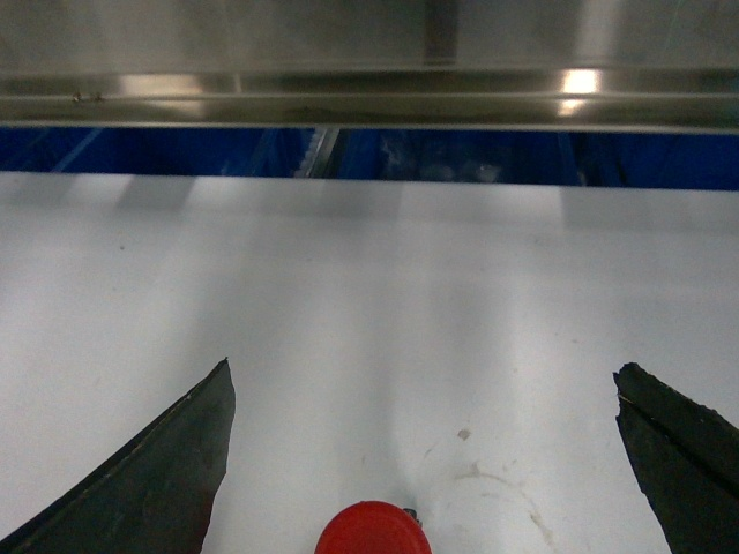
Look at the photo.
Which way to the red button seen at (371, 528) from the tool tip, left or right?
left
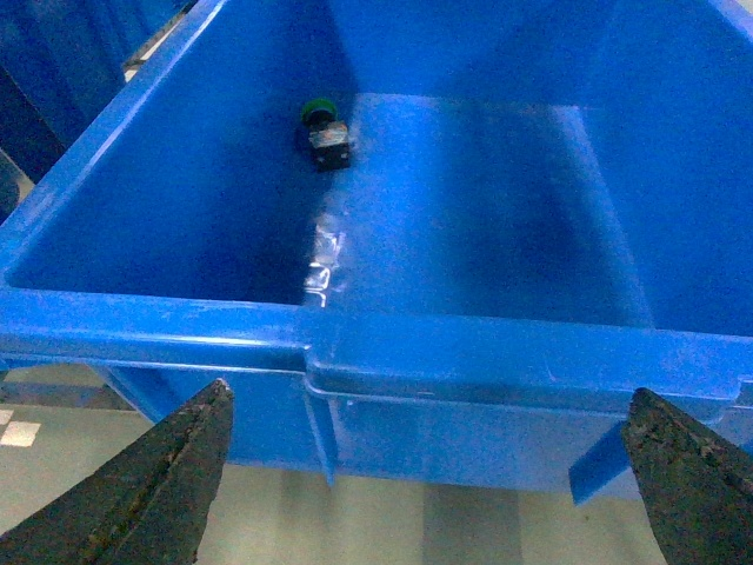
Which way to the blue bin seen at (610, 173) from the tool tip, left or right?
right
